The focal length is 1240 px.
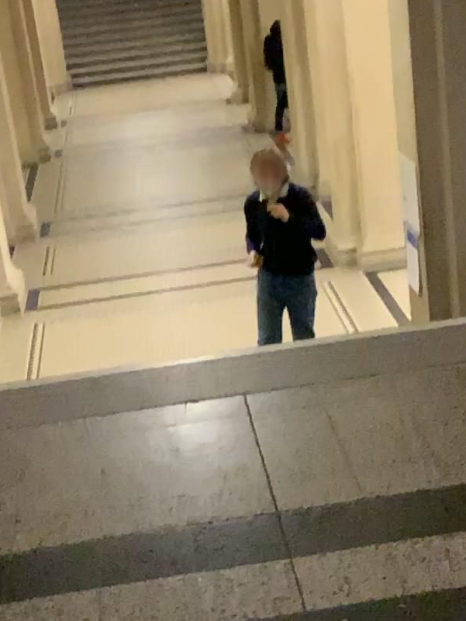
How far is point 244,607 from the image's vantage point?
2458 millimetres

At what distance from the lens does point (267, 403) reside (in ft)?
11.0

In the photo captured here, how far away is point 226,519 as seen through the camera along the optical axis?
279 centimetres

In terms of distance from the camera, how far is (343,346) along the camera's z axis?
11.9 feet

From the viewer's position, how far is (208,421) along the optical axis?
3286mm

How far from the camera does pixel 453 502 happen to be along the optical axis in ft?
8.98
